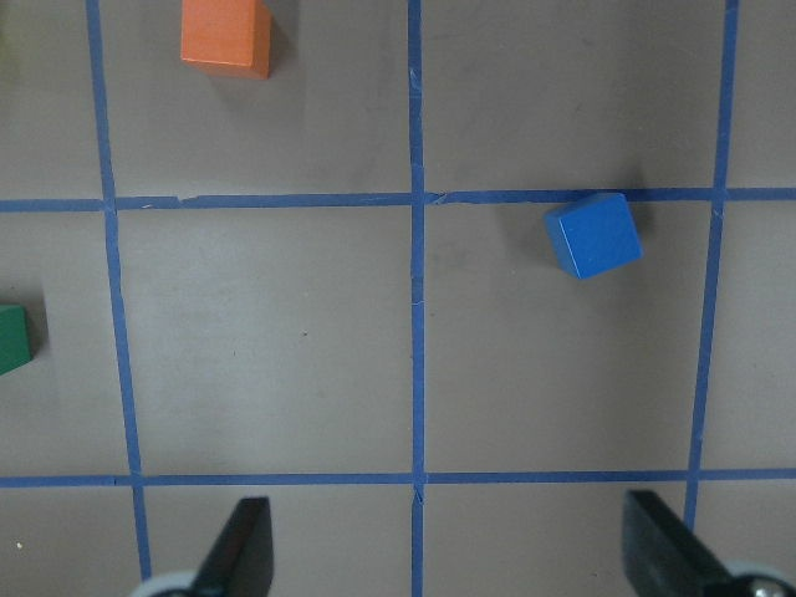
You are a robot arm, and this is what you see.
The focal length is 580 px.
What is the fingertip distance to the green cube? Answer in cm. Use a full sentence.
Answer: The green cube is located 43.7 cm from the end effector's fingertips.
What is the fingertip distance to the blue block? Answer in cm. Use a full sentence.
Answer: The blue block is located 29.4 cm from the end effector's fingertips.
